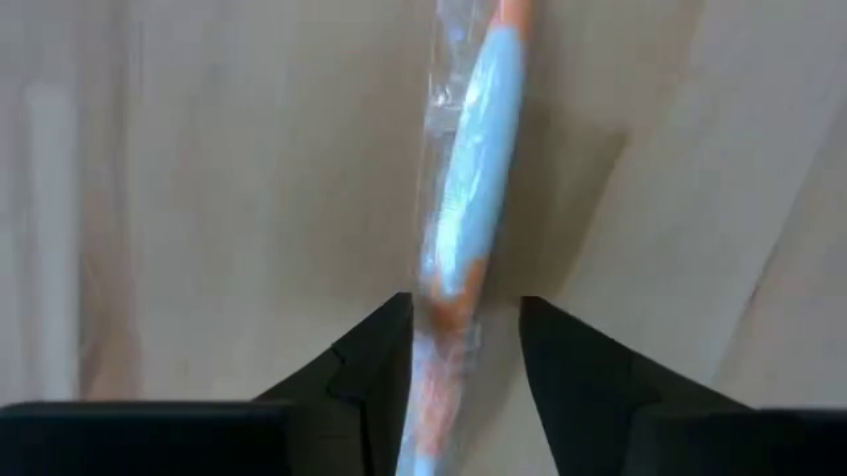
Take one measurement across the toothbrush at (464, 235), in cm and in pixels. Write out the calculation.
Actual size ~ 1.6 cm
Edges: (432, 229), (493, 242)
Size in the image = sqrt((493 - 432)**2 + (242 - 229)**2) = 62 px
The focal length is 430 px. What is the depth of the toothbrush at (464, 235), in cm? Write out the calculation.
Distance = focal length * actual size / size in the image = 430 * 1.6 / 62 = 11.1 cm
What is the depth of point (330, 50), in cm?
9.5
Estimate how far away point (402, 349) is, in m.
0.09
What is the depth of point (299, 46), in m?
0.09
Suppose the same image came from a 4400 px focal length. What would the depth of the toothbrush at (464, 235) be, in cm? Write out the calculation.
Distance = focal length * actual size / size in the image = 4400 * 1.6 / 62 = 113.5 cm
